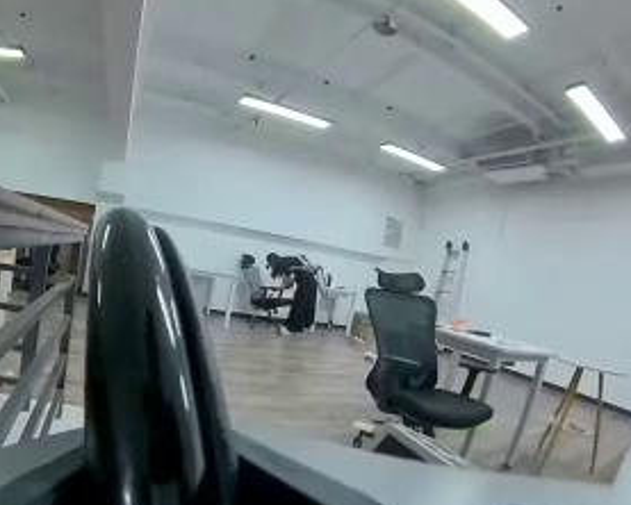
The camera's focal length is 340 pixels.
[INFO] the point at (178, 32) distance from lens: 3.35 m
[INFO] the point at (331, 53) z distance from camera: 3.90 m
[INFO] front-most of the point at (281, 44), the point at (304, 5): the point at (304, 5)
